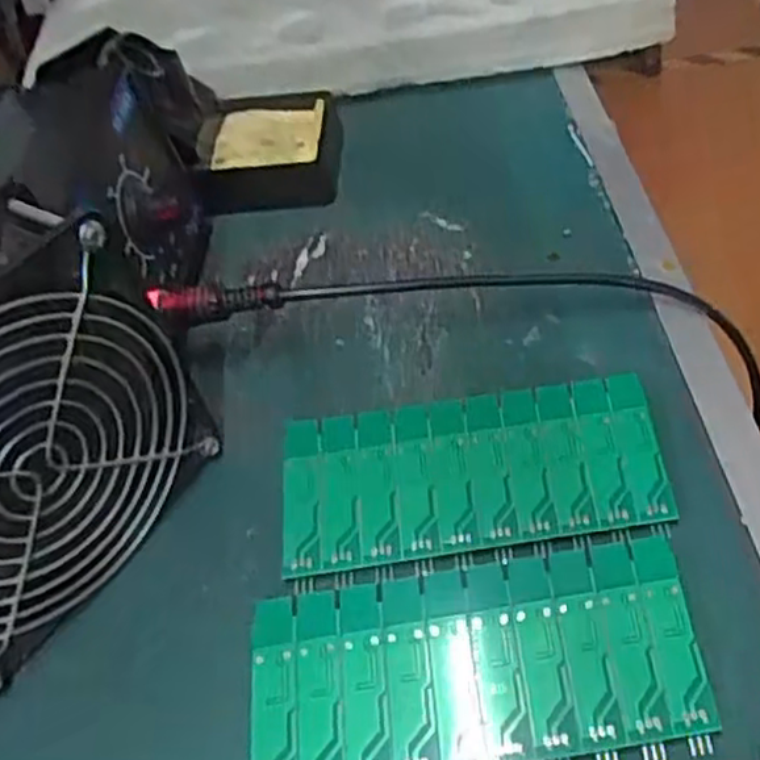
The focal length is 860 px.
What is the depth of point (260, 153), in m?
0.438
